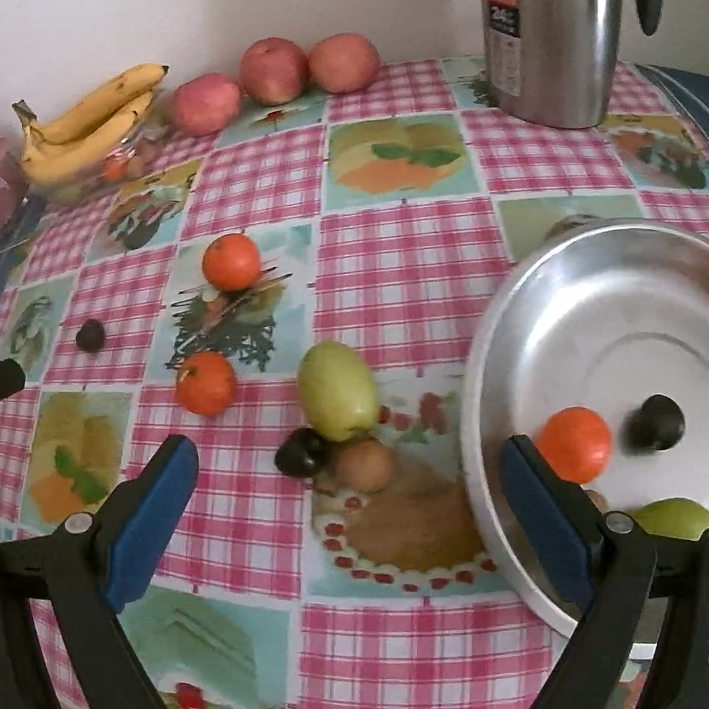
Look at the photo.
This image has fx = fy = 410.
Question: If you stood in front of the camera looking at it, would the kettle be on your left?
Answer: Yes.

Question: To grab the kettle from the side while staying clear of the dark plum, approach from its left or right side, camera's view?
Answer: Right.

